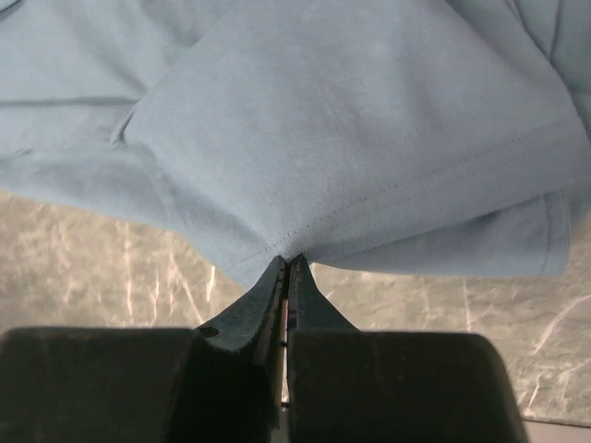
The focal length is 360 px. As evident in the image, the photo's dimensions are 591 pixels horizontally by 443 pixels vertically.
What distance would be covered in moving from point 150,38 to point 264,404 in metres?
0.21

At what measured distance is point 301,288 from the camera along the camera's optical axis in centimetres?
10.5

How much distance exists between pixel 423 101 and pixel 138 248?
243 mm

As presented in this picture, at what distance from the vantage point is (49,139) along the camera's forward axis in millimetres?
256

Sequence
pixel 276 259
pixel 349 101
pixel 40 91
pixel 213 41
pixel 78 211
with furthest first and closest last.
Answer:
pixel 78 211 → pixel 40 91 → pixel 213 41 → pixel 349 101 → pixel 276 259

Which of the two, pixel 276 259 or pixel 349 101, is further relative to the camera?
pixel 349 101

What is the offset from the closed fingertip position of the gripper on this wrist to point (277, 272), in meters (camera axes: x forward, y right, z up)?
(-0.029, -0.003, 0.001)

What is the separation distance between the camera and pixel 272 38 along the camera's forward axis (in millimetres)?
171

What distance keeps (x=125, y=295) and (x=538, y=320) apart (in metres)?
0.32

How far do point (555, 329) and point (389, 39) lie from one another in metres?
0.18

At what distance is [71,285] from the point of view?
1.148 ft

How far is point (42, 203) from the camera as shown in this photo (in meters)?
0.31

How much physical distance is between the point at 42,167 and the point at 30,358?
0.29 metres

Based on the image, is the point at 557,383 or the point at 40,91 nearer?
the point at 557,383

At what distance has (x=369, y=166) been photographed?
153mm

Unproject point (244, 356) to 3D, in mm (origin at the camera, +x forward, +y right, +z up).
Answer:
(43, -7, -16)

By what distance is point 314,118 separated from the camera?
164 mm

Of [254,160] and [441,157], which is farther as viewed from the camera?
[254,160]

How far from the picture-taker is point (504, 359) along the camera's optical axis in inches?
8.72

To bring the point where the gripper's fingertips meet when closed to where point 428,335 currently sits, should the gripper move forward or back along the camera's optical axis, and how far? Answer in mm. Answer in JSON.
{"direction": "back", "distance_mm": 116}

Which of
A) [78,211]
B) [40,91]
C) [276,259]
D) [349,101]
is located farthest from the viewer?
[78,211]

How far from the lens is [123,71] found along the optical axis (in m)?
0.22

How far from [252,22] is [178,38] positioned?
0.174 feet

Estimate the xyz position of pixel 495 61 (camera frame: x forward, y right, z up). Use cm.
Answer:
(14.6, 7.8, 6.4)

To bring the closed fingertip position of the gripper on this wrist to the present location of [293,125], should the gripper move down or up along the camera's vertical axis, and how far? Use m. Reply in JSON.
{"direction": "up", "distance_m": 0.062}

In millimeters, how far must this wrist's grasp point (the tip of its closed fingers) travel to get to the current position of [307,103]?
74

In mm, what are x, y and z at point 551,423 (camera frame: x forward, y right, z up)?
(229, 159, -130)
